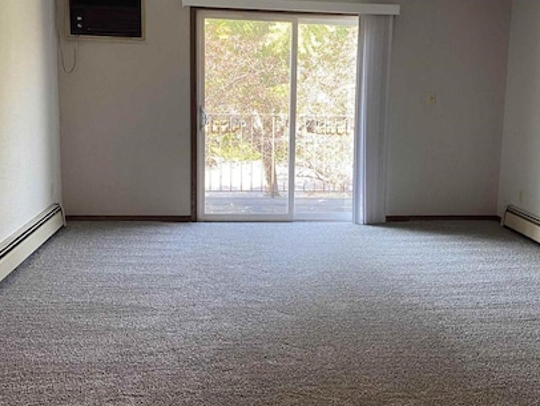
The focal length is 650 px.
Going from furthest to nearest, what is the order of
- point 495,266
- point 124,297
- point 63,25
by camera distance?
point 63,25, point 495,266, point 124,297

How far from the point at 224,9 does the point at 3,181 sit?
8.09 ft

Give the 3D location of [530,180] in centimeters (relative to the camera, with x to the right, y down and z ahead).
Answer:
(225, -20, 547)

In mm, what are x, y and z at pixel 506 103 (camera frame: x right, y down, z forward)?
(2218, -937, 5948)

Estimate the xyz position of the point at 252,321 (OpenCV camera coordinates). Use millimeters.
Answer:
(-94, 634, 3496)

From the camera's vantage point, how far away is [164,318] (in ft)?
11.6

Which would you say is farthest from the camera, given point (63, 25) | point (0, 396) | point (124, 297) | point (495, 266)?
point (63, 25)

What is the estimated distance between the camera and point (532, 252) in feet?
16.3

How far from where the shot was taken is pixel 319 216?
6.13 metres

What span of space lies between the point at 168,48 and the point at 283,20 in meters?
1.05

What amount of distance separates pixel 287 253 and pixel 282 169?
1347 millimetres

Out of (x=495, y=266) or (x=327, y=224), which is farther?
(x=327, y=224)

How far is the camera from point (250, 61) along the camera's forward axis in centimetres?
581

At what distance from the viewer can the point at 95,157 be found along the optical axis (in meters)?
5.83

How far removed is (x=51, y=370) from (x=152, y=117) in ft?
10.6

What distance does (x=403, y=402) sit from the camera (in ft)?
8.61

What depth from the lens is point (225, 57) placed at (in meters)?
5.80

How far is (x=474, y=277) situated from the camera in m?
4.31

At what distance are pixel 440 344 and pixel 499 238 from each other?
248 centimetres

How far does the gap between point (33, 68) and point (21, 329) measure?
92.5 inches

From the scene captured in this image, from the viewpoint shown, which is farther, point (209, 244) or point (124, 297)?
point (209, 244)

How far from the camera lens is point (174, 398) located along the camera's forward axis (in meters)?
2.66

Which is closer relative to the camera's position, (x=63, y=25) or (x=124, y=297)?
(x=124, y=297)
